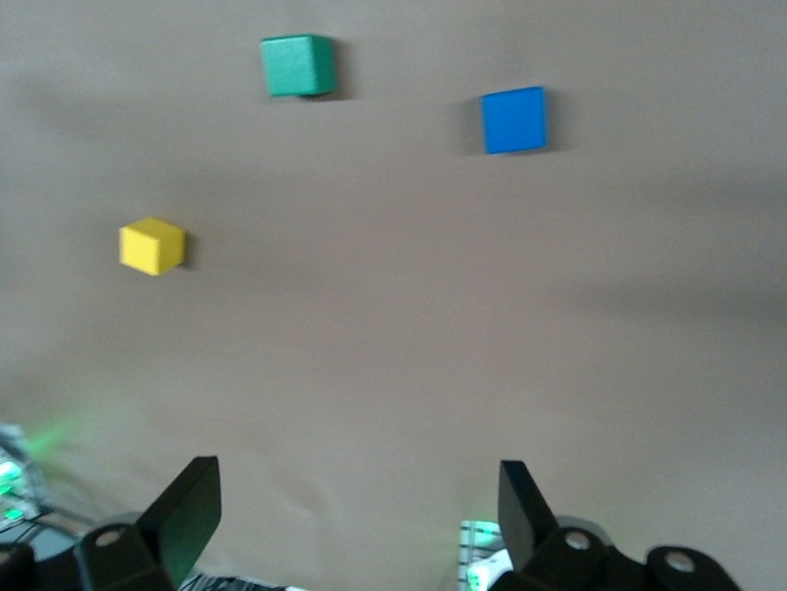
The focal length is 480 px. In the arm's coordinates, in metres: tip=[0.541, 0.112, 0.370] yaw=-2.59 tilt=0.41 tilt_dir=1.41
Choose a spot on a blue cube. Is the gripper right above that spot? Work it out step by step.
Blue cube: pixel (514, 113)
Going straight down, the gripper lands at: (480, 212)
Error right in the image ≈ 0.028 m
Error up in the image ≈ 0.098 m
Image right, in the arm's axes = (cos(yaw), sin(yaw)) = (cos(-2.59), sin(-2.59)) = (-0.852, -0.524)
Image up, in the arm's axes = (-sin(yaw), cos(yaw)) = (0.524, -0.852)
Move = error right × image right + error up × image up = 0.028 × (-0.852, -0.524) + 0.098 × (0.524, -0.852) = (0.027, -0.098) m
New position = tip + move = (0.541, 0.112) + (0.027, -0.098) = (0.568, 0.014) m
Distance to move = √(0.027² + (-0.098)²) = 0.102 m
Lined up (within 0.02 m)? 0.102 ≥ 0.02, so no
